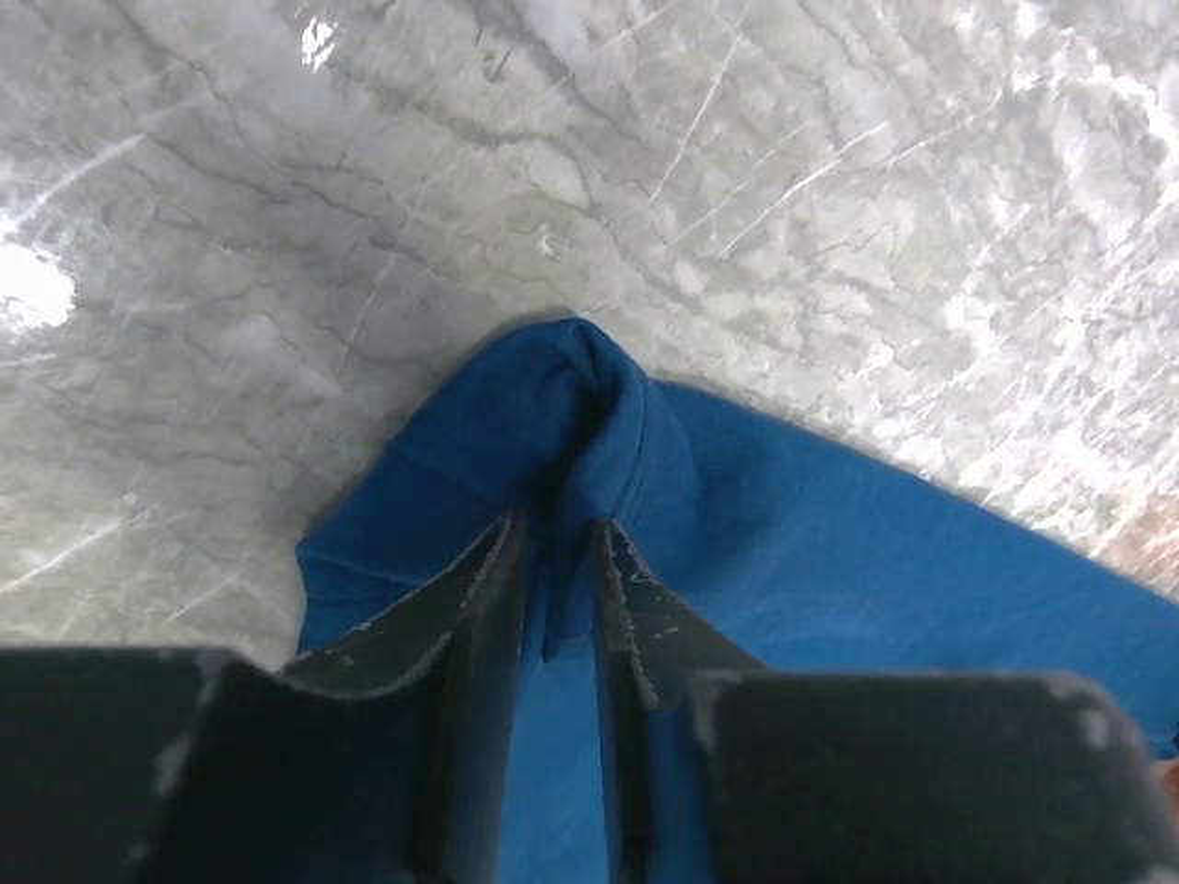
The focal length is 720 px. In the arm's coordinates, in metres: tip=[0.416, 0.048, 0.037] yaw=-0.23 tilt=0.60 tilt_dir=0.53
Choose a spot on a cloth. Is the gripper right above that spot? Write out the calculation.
Cloth: at (829, 560)
Where the gripper would land: (537, 505)
Error right in the image ≈ 0.100 m
Error up in the image ≈ -0.050 m
Image right, in the arm's axes = (cos(yaw), sin(yaw)) = (cos(-0.23), sin(-0.23)) = (0.974, -0.228)
Image up, in the arm's axes = (-sin(yaw), cos(yaw)) = (0.228, 0.974)
Move = error right × image right + error up × image up = 0.100 × (0.974, -0.228) + (-0.050) × (0.228, 0.974) = (0.086, -0.072) m
Target = tip + move = (0.416, 0.048) + (0.086, -0.072) = (0.502, -0.024) m
Distance to move = √(0.086² + (-0.072)²) = 0.112 m
Lined up (within 0.02 m)? 0.112 ≥ 0.02, so no
